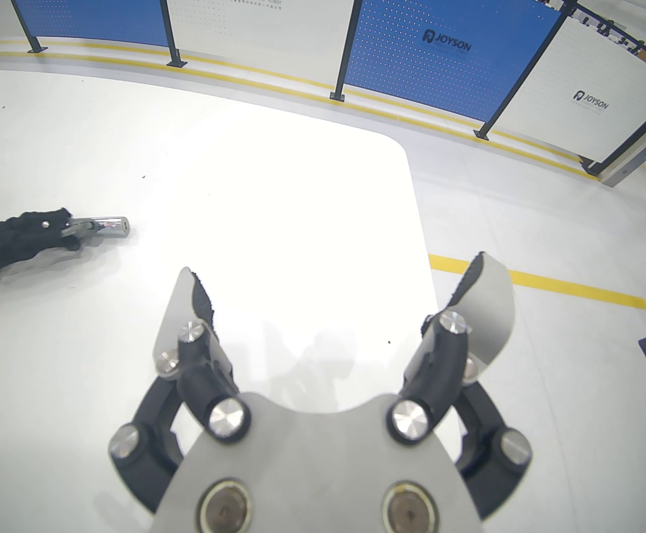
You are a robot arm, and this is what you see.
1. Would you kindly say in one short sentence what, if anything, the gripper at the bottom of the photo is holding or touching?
The gripper isn't holding anything, as the space between its fingers is empty.
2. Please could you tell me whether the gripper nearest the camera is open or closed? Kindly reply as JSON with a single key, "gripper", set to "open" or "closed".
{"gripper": "open"}
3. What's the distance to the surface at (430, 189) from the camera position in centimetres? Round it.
163 cm
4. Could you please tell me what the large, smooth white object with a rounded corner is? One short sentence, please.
It appears to be a white table.
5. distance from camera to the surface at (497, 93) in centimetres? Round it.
202 cm
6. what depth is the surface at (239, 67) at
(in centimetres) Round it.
213 cm
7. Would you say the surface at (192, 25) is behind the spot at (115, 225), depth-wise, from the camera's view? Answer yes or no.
yes
